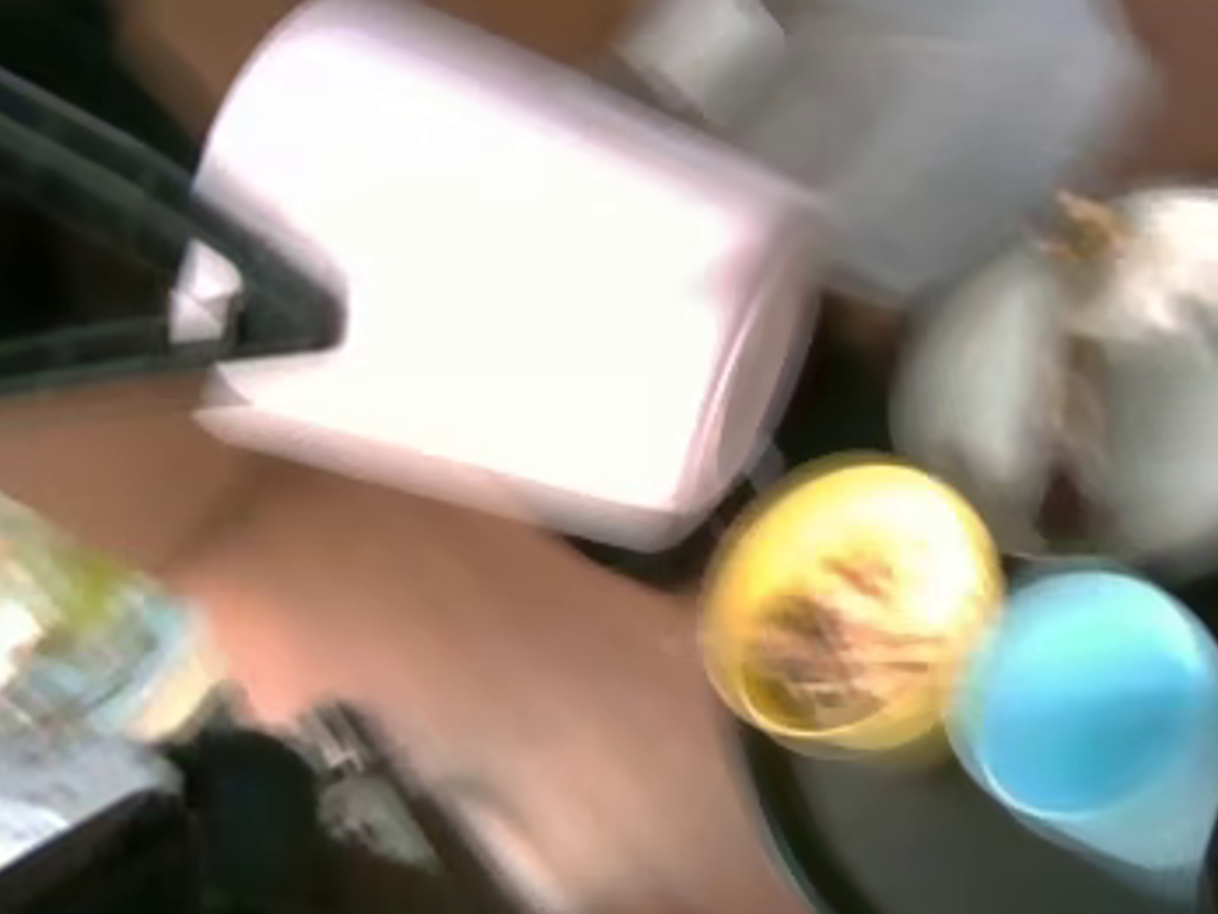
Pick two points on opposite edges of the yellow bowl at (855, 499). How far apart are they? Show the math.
Physical size ~ 12.4 cm
Edges: (788, 743), (907, 467)
Size in the image = sqrt((907 - 788)**2 + (743 - 467)**2) = 301 px
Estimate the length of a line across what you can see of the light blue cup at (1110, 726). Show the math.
Physical size ~ 7.6 cm
Edges: (1034, 828), (1191, 618)
Size in the image = sqrt((1191 - 1034)**2 + (828 - 618)**2) = 262 px
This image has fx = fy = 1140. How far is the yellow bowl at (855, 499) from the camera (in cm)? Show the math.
Distance = focal length * physical size / size in the image = 1140 * 12.4 / 301 = 47.0 cm
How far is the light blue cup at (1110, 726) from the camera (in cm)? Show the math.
Distance = focal length * physical size / size in the image = 1140 * 7.6 / 262 = 33.1 cm
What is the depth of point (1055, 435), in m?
0.492
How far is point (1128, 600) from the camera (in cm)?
34.3
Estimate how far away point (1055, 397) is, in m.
0.498
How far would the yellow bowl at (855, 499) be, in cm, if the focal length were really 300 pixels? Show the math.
Distance = focal length * physical size / size in the image = 300 * 12.4 / 301 = 12.4 cm
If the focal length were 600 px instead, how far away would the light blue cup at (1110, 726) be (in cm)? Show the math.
Distance = focal length * physical size / size in the image = 600 * 7.6 / 262 = 17.4 cm
